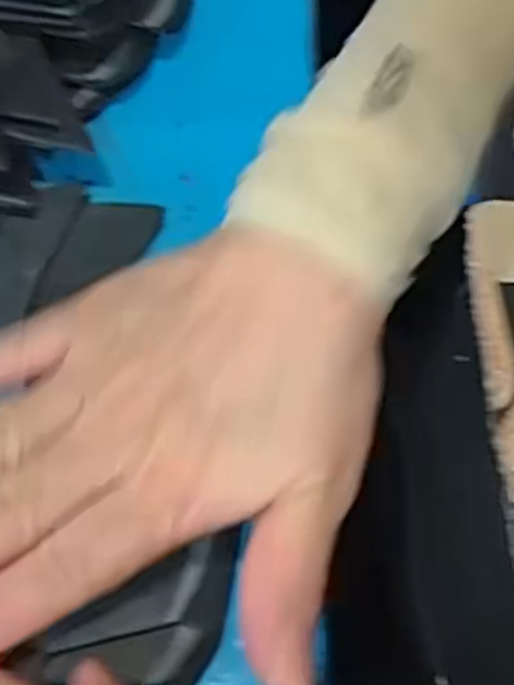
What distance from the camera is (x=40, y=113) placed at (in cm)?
29.5

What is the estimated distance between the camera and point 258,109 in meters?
0.340

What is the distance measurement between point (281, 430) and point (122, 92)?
0.164 metres

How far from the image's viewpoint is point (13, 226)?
0.972ft

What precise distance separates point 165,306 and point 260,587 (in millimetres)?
82

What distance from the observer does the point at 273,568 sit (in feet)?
0.764

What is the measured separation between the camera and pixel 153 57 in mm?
336

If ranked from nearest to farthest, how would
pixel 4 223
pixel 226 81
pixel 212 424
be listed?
1. pixel 212 424
2. pixel 4 223
3. pixel 226 81

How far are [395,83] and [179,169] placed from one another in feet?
0.332

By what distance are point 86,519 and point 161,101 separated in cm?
17.4

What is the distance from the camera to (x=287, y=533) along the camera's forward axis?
23.5cm

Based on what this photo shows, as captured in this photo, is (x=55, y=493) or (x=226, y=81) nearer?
(x=55, y=493)

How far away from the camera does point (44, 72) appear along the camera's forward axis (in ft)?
1.024

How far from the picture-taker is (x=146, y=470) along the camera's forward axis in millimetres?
235

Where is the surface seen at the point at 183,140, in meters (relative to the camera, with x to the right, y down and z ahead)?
(-0.029, -0.079, 0.329)

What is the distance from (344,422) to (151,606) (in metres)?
0.078

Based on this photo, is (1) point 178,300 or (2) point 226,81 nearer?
(1) point 178,300

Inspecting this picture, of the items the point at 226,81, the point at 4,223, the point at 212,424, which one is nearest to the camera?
the point at 212,424

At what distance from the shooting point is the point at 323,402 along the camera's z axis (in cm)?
23.9

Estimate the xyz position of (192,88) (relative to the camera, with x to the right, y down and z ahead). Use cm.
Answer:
(-2.6, -10.3, 33.9)

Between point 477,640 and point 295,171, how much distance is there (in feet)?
0.485

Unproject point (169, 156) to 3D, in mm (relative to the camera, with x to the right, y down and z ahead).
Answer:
(-34, -72, 324)
